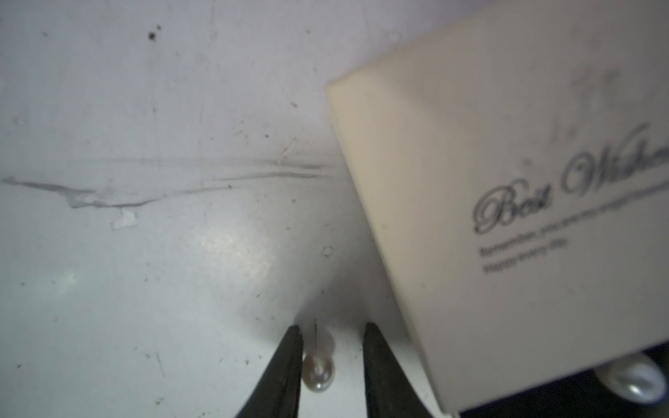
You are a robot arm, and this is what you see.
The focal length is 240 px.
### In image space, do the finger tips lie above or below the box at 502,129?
below

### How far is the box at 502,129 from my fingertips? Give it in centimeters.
approx. 8.8 cm

